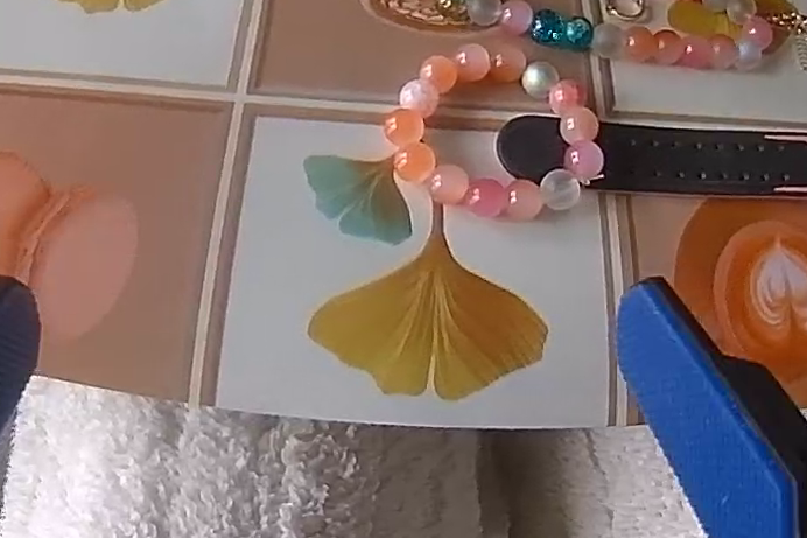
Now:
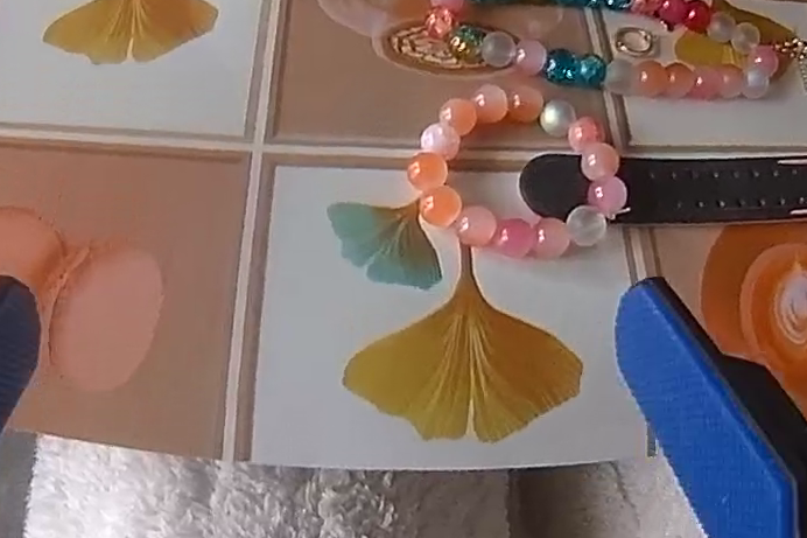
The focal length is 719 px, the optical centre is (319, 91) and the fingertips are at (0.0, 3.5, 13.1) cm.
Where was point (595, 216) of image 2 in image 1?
[569, 180]
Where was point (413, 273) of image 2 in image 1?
[384, 228]
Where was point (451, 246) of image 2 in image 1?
[424, 203]
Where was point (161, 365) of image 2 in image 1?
[133, 310]
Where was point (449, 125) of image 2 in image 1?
[429, 82]
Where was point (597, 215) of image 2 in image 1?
[572, 179]
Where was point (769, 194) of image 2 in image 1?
[752, 169]
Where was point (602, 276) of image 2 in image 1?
[573, 240]
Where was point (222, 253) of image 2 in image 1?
[198, 202]
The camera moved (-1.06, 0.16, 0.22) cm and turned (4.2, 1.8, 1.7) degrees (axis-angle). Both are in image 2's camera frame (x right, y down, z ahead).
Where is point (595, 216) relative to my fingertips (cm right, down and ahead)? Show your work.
Same point in image 1: (569, 180)
Lens distortion: too large to triangulate
Estimated depth ≈ 16.1 cm
Right of the camera ≈ 6.6 cm
Down from the camera ≈ 3.0 cm
Offset = (right, down, depth) - fingertips = (6.6, 3.0, 16.1) - (0.0, 3.5, 13.1) = (6.6, -0.5, 3.0) cm
Between the fingers? no
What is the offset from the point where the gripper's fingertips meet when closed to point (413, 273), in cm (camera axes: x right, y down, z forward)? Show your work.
Same point in image 1: (384, 228)
Lens distortion: small
Without the rotation = (384, 228) rotated by (-4.2, -1.8, -1.7) degrees = (367, 281)
Disparity in x = 367 - 413 = -46 px
Pixels from centre = 367 - 319 = 48 px
Depth = (focal length · move right - pixels from centre · move ahead) / disparity = (719 · (-1.06) - 48 · 0.22) / (-46) = (-762.14 - 10.56) / (-46) = -772.7 / (-46) = 16.8 cm
Right of the camera = (x - centre x) · depth / focal length = (413 - 319) · 16.8 / 719 = 2.2 cm
Down from the camera = (y - centre y) · depth / focal length = (273 - 91) · 16.8 / 719 = 4.3 cm
Offset = (right, down, depth) - fingertips = (2.2, 4.3, 16.8) - (0.0, 3.5, 13.1) = (2.2, 0.8, 3.7) cm
Between the fingers? no
